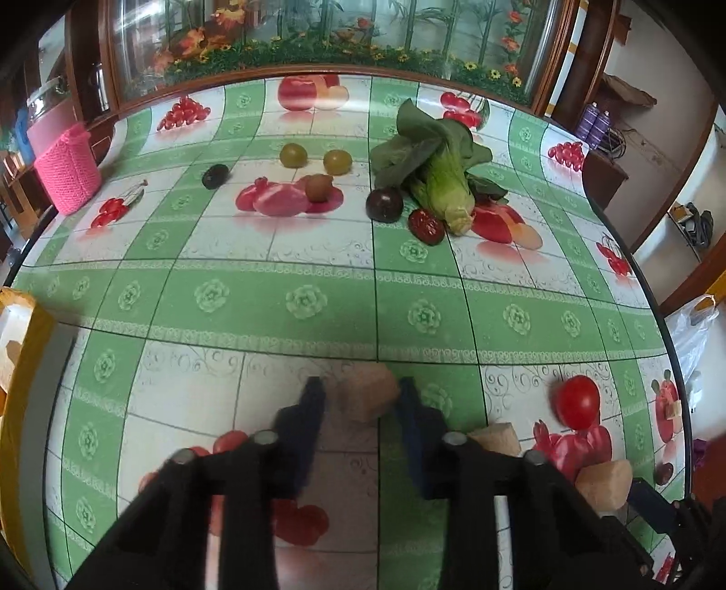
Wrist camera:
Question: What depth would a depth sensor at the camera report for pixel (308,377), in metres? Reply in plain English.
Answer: I'd say 0.129 m.

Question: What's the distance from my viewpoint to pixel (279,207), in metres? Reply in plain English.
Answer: Somewhere near 0.195 m.

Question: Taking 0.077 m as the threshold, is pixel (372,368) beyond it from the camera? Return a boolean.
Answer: true

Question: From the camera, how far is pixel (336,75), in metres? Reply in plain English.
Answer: Its depth is about 0.247 m.

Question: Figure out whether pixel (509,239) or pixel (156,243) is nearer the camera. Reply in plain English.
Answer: Pixel (156,243) is in front.

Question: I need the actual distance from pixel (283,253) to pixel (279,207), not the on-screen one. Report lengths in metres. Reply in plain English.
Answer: I get 0.051 m.

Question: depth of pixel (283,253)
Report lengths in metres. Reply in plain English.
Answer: It's about 0.169 m away.

